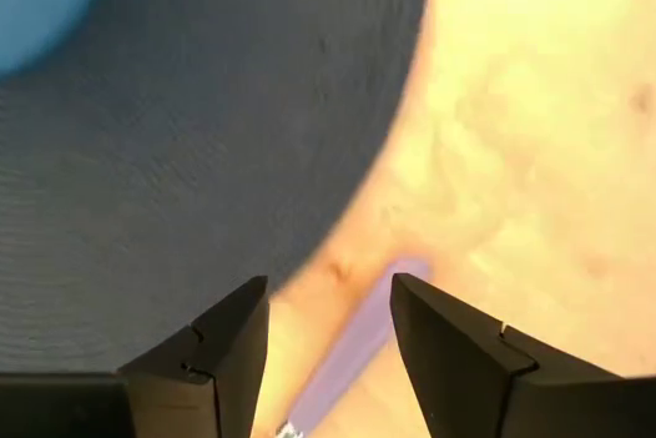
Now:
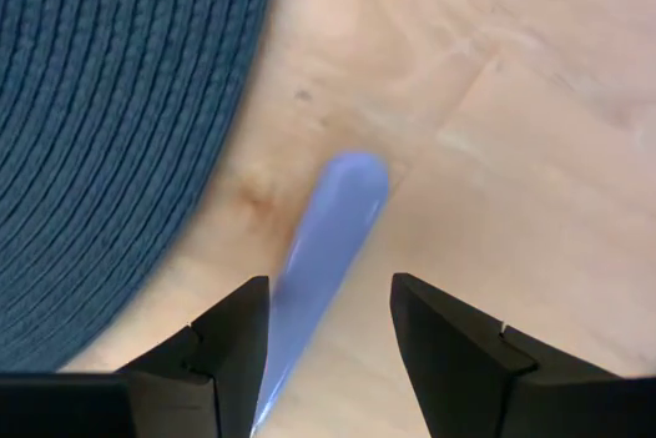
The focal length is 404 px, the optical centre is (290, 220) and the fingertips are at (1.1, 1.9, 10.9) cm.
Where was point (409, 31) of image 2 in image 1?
[457, 189]
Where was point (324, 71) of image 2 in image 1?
[400, 201]
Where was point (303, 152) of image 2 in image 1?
[377, 249]
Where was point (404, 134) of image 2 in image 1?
[445, 252]
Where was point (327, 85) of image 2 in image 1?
[400, 210]
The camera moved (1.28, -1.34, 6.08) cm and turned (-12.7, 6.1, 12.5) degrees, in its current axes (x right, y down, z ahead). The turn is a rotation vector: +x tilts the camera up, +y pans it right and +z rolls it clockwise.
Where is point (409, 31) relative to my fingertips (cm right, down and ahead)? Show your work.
In image 1: (457, 189)
Lens distortion: small
With the camera's turn undone = (457, 189) rotated by (12.7, -6.1, -12.5) degrees = (395, 67)
Parallax in y = 67 - 31 = 36 px
Pixels from centre = 67 - 220 = -153 px
Depth = (focal length * move down - pixels from centre * move ahead) / parallax = (404 * (-1.34) - (-153) * 6.08) / 36 = (-541.36 - (-930.24)) / 36 = 388.88 / 36 = 10.8 cm
Right of the camera = (x - centre x) * depth / focal length = (409 - 290) * 10.8 / 404 = 3.2 cm
Down from the camera = (y - centre y) * depth / focal length = (31 - 220) * 10.8 / 404 = -5.1 cm
From the fingertips = (right, down, depth) - fingertips = (3.2, -5.1, 10.8) - (1.1, 1.9, 10.9) = (2.1, -7.0, -0.1) cm
Would closing now pinch that exact spot? no
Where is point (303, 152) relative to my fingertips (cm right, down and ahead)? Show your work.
In image 1: (377, 249)
Lens distortion: small
With the camera's turn undone = (377, 249) rotated by (12.7, -6.1, -12.5) degrees = (328, 145)
Parallax in x = 328 - 303 = 25 px
Pixels from centre = 328 - 290 = 38 px
Depth = (focal length * move right - pixels from centre * move ahead) / parallax = (404 * 1.28 - 38 * 6.08) / 25 = (517.12 - 231.04) / 25 = 286.08 / 25 = 11.4 cm
Right of the camera = (x - centre x) * depth / focal length = (303 - 290) * 11.4 / 404 = 0.4 cm
Down from the camera = (y - centre y) * depth / focal length = (152 - 220) * 11.4 / 404 = -1.9 cm
From the fingertips = (right, down, depth) - fingertips = (0.4, -1.9, 11.4) - (1.1, 1.9, 10.9) = (-0.7, -3.8, 0.5) cm
Would closing now pinch that exact spot? no
